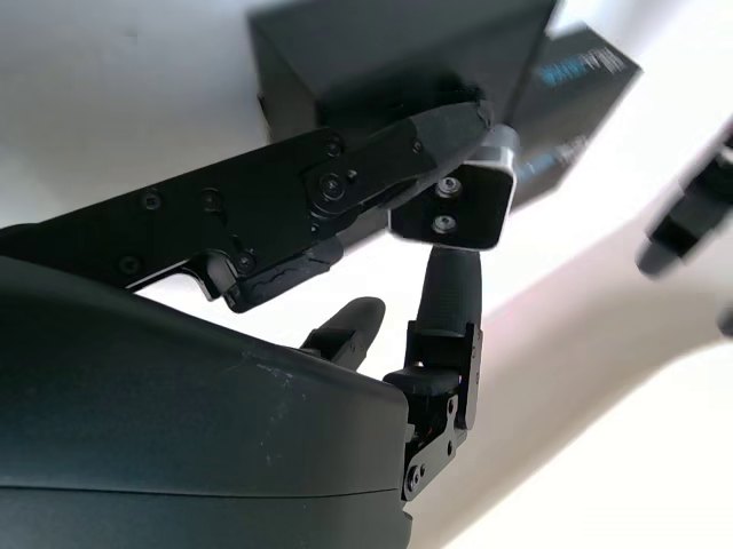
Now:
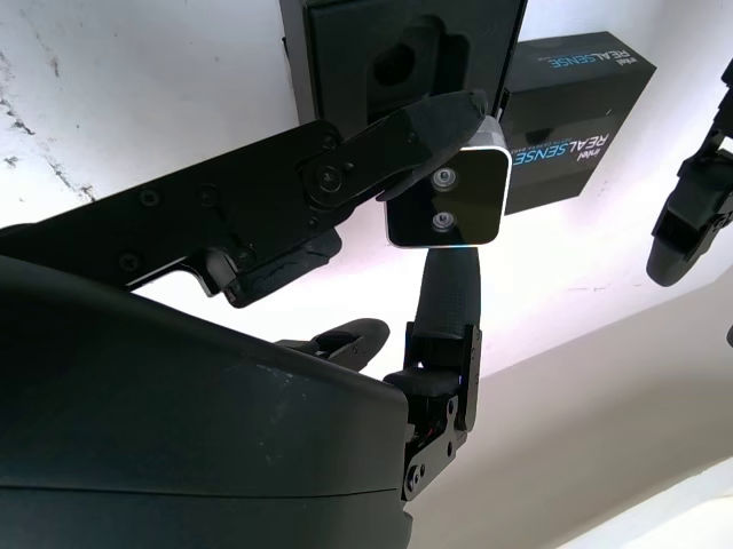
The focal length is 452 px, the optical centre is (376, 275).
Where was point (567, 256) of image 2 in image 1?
[523, 223]
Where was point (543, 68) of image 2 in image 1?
[538, 84]
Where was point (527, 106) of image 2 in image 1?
[527, 131]
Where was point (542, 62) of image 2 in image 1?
[535, 76]
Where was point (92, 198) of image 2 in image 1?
hidden
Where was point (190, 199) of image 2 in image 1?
on the gripper
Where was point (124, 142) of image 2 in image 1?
hidden
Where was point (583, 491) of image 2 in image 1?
[542, 420]
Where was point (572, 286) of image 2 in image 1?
[524, 245]
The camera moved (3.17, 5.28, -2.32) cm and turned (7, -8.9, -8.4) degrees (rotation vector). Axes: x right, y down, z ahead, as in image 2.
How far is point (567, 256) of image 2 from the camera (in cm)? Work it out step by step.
Match in image 1: (523, 223)
Lens distortion: small
Corrected for the turn = (523, 223) rotated by (-7, 8.9, 8.4) degrees = (607, 305)
Disparity in y = 305 - 256 = 49 px
Pixels from centre = 305 - 275 = 30 px
Depth = (focal length * move down - pixels from centre * move ahead) / disparity = (452 * 5.28 - 30 * (-2.32)) / 49 = (2386.56 - (-69.6)) / 49 = 2456.16 / 49 = 50.1 cm
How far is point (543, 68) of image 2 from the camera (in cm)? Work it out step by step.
Match in image 1: (538, 84)
Lens distortion: small
Corrected for the turn = (538, 84) rotated by (-7, 8.9, 8.4) degrees = (638, 166)
Disparity in y = 166 - 68 = 98 px
Pixels from centre = 166 - 275 = -109 px
Depth = (focal length * move down - pixels from centre * move ahead) / disparity = (452 * 5.28 - (-109) * (-2.32)) / 98 = (2386.56 - 252.88) / 98 = 2133.68 / 98 = 21.8 cm
